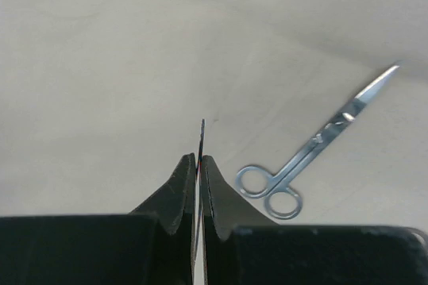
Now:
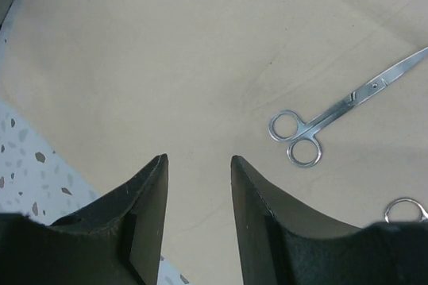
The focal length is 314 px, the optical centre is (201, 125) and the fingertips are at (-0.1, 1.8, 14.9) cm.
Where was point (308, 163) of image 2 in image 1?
[290, 213]
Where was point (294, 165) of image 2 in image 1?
[276, 218]
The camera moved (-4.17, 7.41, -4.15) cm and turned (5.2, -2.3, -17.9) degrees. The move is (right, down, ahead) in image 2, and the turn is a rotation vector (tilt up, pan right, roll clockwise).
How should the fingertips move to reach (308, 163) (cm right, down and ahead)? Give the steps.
Same point in image 1: (290, 213)
Lens distortion: small
Without the rotation = (290, 213) rotated by (-5.2, 2.3, 17.9) degrees = (269, 272)
Disparity in y = 272 - 163 = 109 px
Pixels from centre = 272 - 125 = 147 px
Depth = (focal length · move down - pixels from centre · move ahead) / disparity = (314 · 7.41 - 147 · (-4.15)) / 109 = (2326.74 - (-610.05)) / 109 = 2936.79 / 109 = 26.9 cm
Right of the camera = (x - centre x) · depth / focal length = (308 - 201) · 26.9 / 314 = 9.2 cm
Down from the camera = (y - centre y) · depth / focal length = (163 - 125) · 26.9 / 314 = 3.3 cm
From the fingertips = (right, down, depth) - fingertips = (9.2, 3.3, 26.9) - (-0.1, 1.8, 14.9) = (9.3, 1.5, 12.0) cm
Between the fingers? no
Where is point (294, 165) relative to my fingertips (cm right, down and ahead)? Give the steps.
Same point in image 1: (276, 218)
Lens distortion: small
Without the rotation = (276, 218) rotated by (-5.2, 2.3, 17.9) degrees = (254, 272)
Disparity in y = 272 - 165 = 107 px
Pixels from centre = 272 - 125 = 147 px
Depth = (focal length · move down - pixels from centre · move ahead) / disparity = (314 · 7.41 - 147 · (-4.15)) / 107 = (2326.74 - (-610.05)) / 107 = 2936.79 / 107 = 27.4 cm
Right of the camera = (x - centre x) · depth / focal length = (294 - 201) · 27.4 / 314 = 8.1 cm
Down from the camera = (y - centre y) · depth / focal length = (165 - 125) · 27.4 / 314 = 3.5 cm
From the fingertips = (right, down, depth) - fingertips = (8.1, 3.5, 27.4) - (-0.1, 1.8, 14.9) = (8.2, 1.7, 12.5) cm
Between the fingers? no
